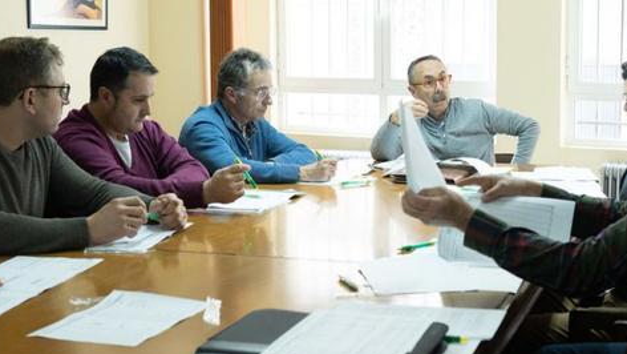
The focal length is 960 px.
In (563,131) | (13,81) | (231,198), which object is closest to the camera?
(13,81)

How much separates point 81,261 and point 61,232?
0.18m

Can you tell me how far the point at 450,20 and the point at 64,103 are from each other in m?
4.21

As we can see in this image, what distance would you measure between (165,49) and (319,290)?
540 centimetres

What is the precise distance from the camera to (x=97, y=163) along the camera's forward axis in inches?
131

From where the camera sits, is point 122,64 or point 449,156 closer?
point 122,64

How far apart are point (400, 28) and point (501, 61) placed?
86cm

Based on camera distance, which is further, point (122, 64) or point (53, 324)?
point (122, 64)

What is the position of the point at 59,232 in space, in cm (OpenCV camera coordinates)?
(-66, 14, 257)

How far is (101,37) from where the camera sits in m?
6.79

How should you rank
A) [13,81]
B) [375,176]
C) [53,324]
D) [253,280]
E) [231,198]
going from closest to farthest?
[53,324], [253,280], [13,81], [231,198], [375,176]

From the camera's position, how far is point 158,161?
3.74 metres

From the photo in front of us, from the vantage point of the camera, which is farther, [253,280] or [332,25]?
[332,25]

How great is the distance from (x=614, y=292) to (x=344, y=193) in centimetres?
108

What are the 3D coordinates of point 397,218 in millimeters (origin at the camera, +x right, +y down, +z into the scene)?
(271, 134, 3080)

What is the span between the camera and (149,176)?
12.0 feet

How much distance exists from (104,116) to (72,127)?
0.12 meters

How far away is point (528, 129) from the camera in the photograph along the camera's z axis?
4.81m

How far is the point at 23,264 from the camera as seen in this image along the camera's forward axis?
7.87 feet

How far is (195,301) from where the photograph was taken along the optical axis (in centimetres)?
205

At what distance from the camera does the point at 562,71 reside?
6.18 m

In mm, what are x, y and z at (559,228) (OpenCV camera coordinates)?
(572, 119, 2193)

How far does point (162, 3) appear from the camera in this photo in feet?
23.7
